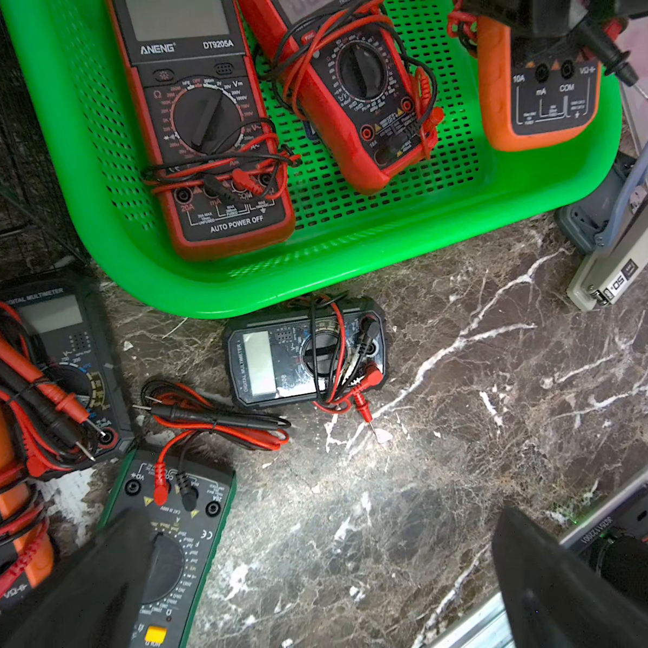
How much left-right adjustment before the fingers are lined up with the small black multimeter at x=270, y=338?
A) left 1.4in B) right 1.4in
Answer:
A
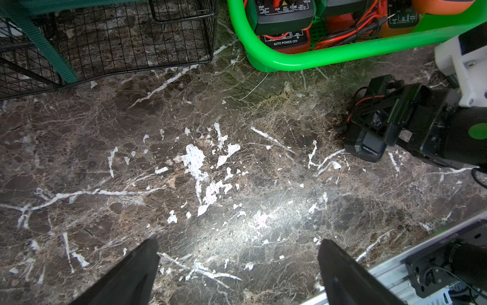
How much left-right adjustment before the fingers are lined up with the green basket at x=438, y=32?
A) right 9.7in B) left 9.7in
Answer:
A
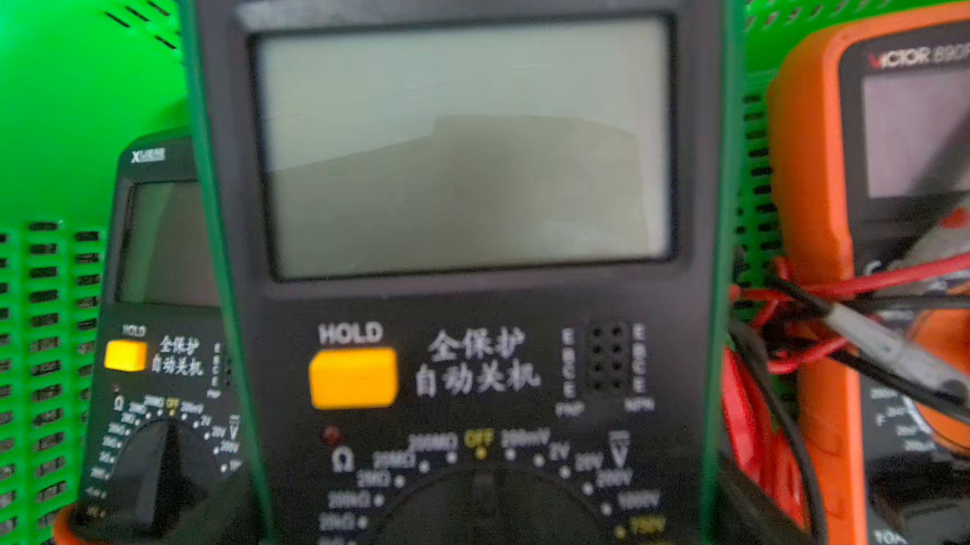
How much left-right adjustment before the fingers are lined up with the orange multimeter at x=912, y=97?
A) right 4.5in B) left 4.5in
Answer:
A
